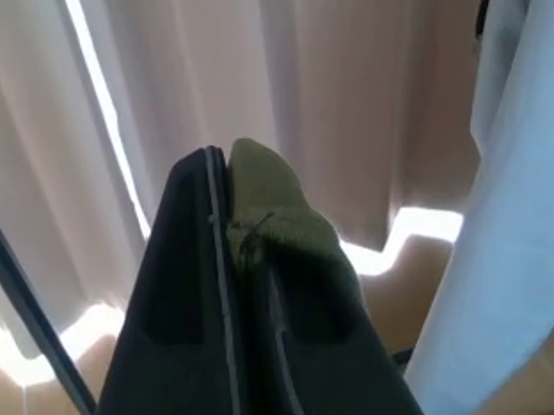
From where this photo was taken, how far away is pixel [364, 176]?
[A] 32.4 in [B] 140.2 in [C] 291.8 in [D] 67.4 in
A
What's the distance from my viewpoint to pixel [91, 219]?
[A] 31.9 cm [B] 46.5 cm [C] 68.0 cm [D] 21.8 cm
C
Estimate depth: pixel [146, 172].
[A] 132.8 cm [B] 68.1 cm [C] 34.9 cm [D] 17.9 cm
B
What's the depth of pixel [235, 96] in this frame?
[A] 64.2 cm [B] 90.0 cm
A
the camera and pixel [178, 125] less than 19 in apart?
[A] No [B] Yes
A
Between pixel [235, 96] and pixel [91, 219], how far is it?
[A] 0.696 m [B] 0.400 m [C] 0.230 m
C
